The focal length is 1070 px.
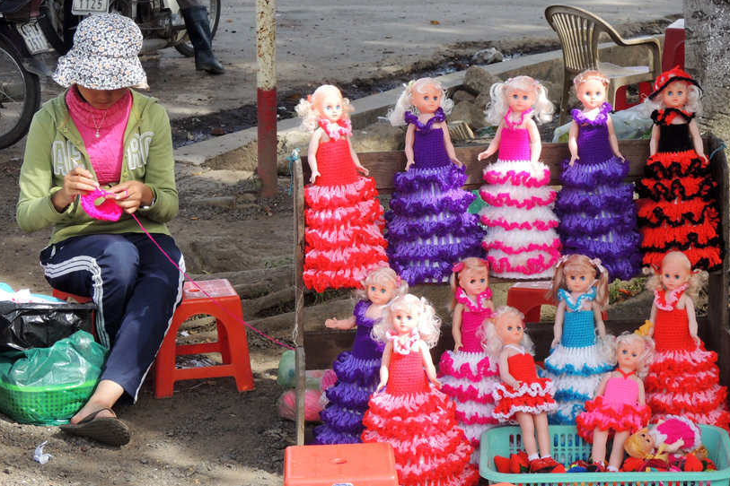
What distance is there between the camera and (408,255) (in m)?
3.71

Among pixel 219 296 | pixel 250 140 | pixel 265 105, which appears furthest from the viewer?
pixel 250 140

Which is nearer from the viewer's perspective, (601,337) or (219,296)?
(601,337)

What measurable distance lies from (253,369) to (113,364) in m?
0.75

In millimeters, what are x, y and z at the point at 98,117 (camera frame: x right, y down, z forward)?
(-1027, -486, 4096)

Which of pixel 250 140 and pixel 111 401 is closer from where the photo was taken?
pixel 111 401

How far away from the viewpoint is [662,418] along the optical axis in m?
3.59

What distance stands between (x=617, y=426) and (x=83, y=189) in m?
2.03

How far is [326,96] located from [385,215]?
53 cm

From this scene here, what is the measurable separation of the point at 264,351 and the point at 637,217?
5.77ft

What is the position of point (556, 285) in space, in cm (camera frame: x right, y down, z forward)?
(65, 14, 367)

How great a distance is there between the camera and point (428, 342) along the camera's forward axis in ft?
11.5

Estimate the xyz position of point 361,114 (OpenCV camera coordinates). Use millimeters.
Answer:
(-26, -917, 7604)

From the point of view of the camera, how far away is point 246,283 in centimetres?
505

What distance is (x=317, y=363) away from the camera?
4047mm

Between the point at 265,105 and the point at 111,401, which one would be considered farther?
the point at 265,105

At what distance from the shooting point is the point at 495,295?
467cm

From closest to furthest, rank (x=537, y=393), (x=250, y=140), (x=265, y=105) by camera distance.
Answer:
(x=537, y=393) < (x=265, y=105) < (x=250, y=140)

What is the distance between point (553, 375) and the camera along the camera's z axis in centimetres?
368

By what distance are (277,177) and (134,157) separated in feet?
8.10

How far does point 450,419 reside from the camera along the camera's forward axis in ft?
11.5

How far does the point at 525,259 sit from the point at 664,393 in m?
0.65

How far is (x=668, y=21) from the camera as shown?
11.4 metres
